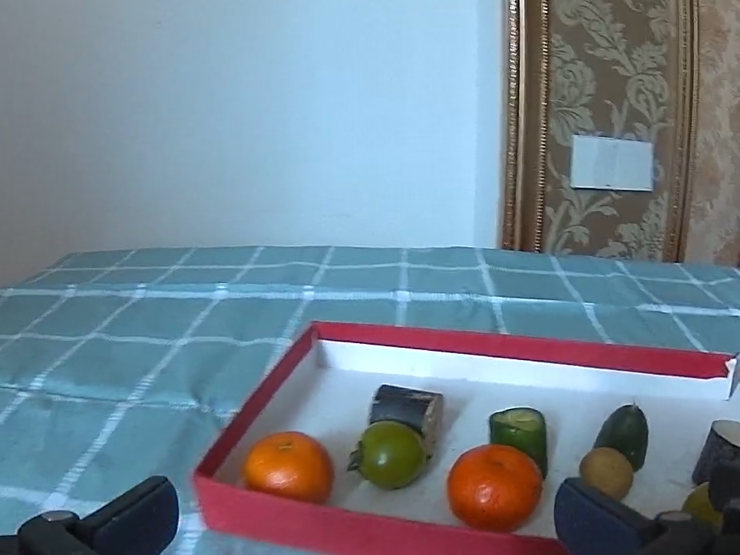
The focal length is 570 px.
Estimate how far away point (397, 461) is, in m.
0.273
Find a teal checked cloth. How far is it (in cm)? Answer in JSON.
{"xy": [75, 348], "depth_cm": 43.9}
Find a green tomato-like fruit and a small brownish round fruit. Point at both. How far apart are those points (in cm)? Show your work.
Green tomato-like fruit: pixel (391, 454), depth ≈ 27.3 cm
Small brownish round fruit: pixel (606, 472), depth ≈ 26.2 cm
Difference across the image ≈ 10.7 cm
Depth difference = 27.3 − 26.2 = 1.1 cm
Total distance = √(difference across the image² + depth difference²) = √(10.7² + 1.1²) = 10.8 cm
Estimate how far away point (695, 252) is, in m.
1.040
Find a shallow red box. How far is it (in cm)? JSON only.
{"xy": [382, 532], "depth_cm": 22.6}
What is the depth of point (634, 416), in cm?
28.3
